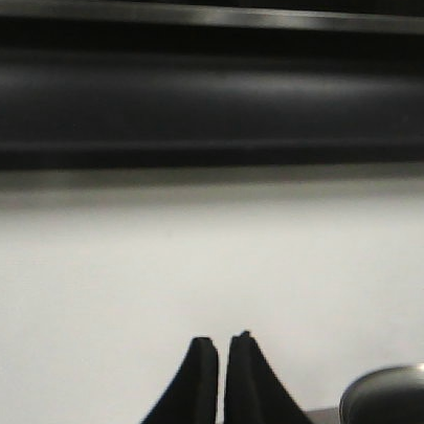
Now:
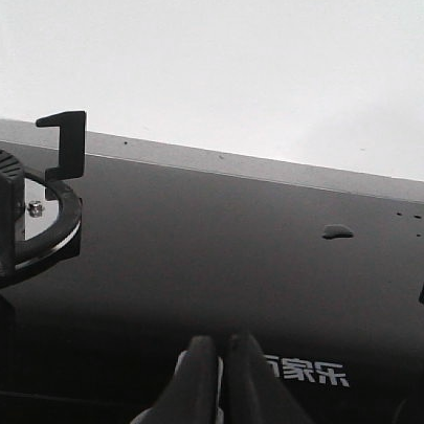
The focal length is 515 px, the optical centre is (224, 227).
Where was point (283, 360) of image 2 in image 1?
out of view
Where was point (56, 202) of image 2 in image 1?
out of view
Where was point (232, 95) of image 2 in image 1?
[93, 395]
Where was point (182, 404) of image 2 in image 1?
on the gripper
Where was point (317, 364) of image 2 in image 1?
out of view
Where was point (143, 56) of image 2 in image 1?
out of view
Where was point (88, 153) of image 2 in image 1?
out of view
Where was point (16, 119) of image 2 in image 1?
out of view
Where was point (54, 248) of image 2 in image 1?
out of view
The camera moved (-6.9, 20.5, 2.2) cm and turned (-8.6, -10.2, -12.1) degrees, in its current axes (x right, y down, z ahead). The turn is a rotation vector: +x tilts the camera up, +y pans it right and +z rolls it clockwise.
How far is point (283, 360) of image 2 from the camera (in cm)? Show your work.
Match in image 1: out of view, so can't triangulate
Estimated depth ≈ 24.7 cm
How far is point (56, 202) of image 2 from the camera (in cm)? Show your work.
Match in image 1: out of view, so can't triangulate
Estimated depth ≈ 35.3 cm
